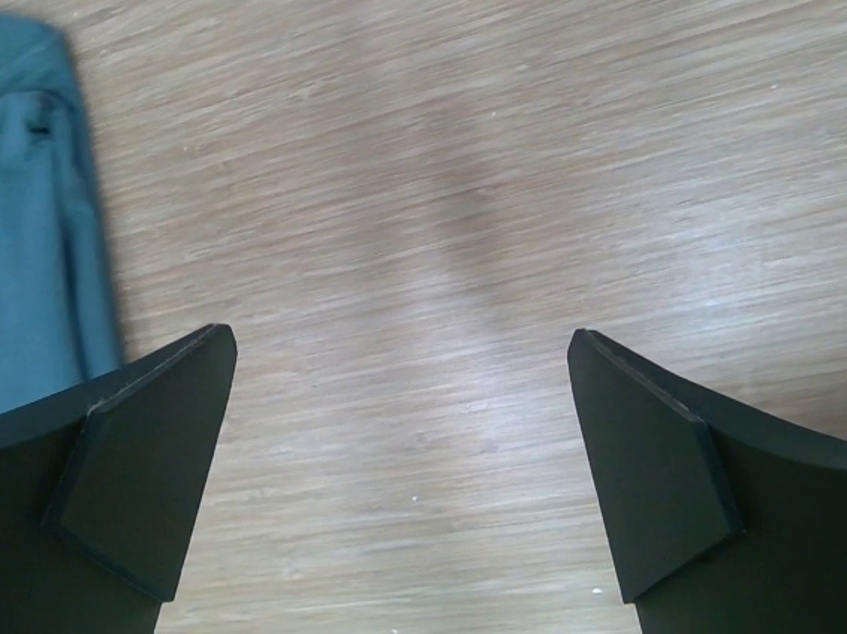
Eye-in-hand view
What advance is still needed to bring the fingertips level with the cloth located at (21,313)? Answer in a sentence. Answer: The axial distance from the jaws to the cloth located at (21,313) is 0.092 meters.
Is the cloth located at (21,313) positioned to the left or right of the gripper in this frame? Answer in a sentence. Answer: Measured against the claw, the cloth located at (21,313) lies left.
